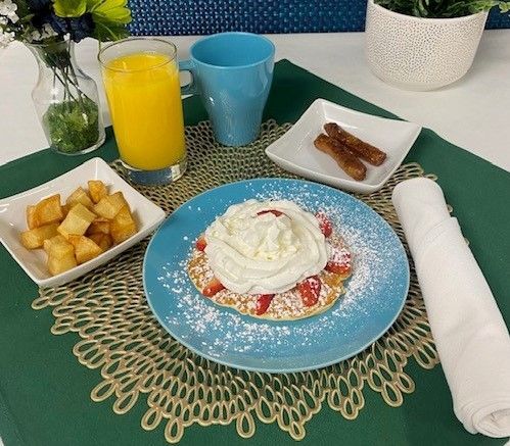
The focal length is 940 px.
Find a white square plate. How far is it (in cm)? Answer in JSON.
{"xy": [356, 124], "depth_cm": 106.5}
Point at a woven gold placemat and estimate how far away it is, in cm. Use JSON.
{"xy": [207, 381], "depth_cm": 77.9}
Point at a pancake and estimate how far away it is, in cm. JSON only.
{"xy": [279, 301], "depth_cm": 83.2}
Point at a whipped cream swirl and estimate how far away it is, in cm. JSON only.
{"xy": [265, 247], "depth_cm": 84.8}
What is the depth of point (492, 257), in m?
0.885
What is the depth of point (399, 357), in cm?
79.3
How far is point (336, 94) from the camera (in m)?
1.149
